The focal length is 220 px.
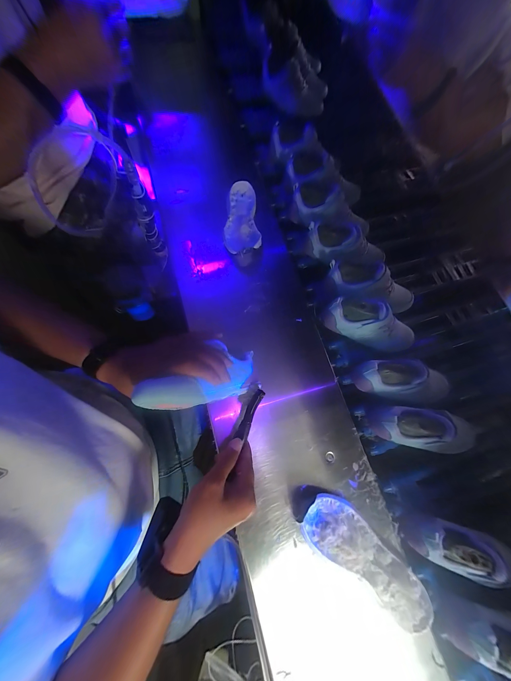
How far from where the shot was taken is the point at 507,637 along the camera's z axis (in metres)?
0.31

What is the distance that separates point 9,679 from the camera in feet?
0.51

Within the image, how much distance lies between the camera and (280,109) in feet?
2.01

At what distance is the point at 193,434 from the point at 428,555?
0.46 metres

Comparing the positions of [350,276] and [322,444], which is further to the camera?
[350,276]

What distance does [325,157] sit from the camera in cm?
49.3

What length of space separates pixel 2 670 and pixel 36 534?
2.96 inches

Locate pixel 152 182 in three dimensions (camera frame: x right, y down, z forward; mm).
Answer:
(-308, -470, 661)

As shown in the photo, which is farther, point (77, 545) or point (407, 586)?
point (407, 586)

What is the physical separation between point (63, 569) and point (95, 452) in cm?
10.5

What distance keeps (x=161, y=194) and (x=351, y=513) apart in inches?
36.72

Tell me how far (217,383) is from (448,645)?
1.926 ft

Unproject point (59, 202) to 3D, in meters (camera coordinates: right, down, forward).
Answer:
(-0.442, -0.310, 0.498)

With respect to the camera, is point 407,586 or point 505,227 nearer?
point 407,586

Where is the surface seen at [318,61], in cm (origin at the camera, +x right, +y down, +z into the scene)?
(18.2, -80.4, 64.5)

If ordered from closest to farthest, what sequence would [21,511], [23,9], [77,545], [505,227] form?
[21,511] → [77,545] → [23,9] → [505,227]

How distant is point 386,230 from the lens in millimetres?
565

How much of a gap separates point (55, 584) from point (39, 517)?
69 mm

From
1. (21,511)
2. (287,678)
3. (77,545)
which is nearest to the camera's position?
(21,511)

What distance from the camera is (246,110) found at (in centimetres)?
63.9

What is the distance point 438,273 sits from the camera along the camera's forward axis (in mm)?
543

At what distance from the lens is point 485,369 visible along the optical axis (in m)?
0.48

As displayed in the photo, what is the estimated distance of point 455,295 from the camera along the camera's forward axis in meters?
0.54
